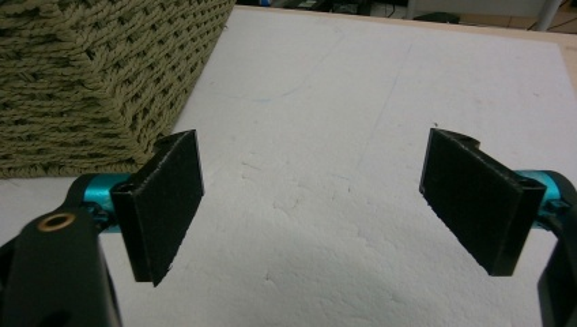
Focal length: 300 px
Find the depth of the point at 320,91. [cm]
about 24.1 centimeters
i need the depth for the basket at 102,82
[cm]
about 14.4 centimeters
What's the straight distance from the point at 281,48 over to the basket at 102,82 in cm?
about 20.0 centimeters
